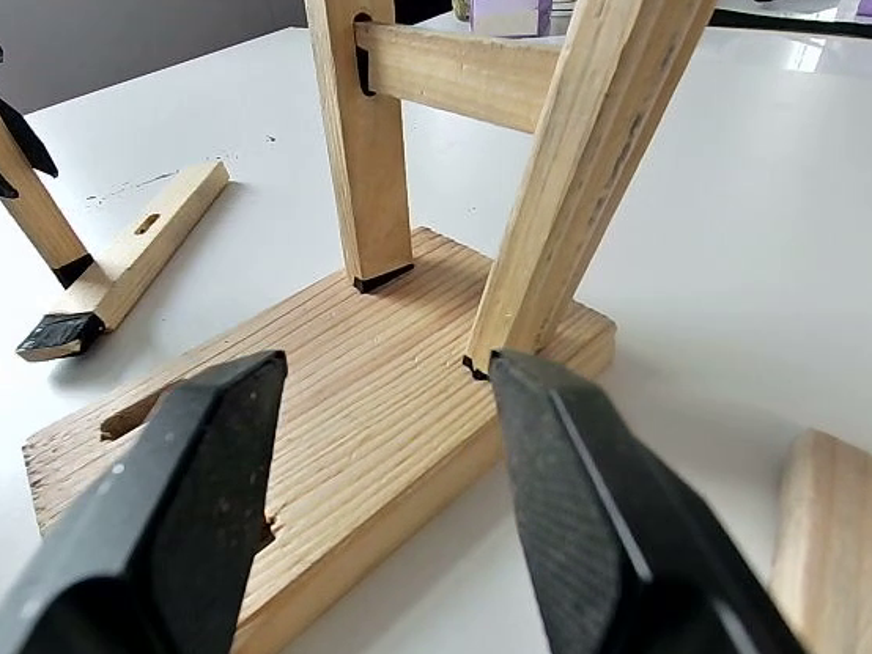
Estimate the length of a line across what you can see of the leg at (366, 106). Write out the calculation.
Real size ≈ 3.3 cm
Endpoints: (323, 111), (398, 104)
Size in pixels = √((398 − 323)² + (111 − 104)²) = 75 px
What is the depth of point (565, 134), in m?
0.127
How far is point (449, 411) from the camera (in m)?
0.179
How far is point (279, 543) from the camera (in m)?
0.149
